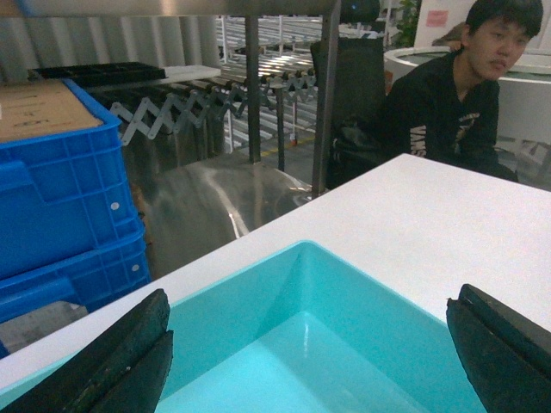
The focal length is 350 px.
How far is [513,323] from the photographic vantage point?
0.264ft

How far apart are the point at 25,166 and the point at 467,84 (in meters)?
1.246

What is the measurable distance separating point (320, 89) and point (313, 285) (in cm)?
84.9

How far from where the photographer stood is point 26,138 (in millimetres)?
374

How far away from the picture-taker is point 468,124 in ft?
4.201

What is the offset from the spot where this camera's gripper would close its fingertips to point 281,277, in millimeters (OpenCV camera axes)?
(-12, 44, 276)

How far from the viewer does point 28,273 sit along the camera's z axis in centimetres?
42.6

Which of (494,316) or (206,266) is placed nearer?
(494,316)

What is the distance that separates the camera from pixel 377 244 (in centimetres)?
56.3

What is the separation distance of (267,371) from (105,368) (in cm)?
31.3

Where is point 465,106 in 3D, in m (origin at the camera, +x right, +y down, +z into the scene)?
(0.651, -0.395, 1.240)

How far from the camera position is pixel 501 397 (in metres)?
0.084

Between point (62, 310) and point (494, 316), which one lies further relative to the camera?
point (62, 310)

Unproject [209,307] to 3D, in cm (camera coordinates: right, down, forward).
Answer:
(-6.9, 8.6, 32.5)

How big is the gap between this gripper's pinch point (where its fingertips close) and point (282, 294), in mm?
295

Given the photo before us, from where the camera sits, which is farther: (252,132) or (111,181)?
(252,132)

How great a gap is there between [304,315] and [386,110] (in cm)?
107.2

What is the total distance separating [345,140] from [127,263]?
103.6cm

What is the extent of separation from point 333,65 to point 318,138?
22.9 cm

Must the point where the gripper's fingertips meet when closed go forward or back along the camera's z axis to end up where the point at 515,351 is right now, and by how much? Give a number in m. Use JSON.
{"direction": "back", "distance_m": 0.021}

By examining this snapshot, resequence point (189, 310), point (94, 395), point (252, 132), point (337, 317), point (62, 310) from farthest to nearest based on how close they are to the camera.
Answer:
point (252, 132), point (62, 310), point (337, 317), point (189, 310), point (94, 395)

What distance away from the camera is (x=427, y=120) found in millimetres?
1147

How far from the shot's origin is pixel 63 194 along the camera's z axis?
1.352 ft

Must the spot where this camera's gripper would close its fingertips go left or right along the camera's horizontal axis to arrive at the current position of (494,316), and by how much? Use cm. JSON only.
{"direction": "right", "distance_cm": 4.3}

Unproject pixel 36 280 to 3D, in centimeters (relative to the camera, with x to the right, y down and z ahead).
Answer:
(-30.5, 7.9, 42.7)

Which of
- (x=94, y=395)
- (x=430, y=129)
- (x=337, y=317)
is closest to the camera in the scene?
(x=94, y=395)

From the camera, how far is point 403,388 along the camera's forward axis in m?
0.333
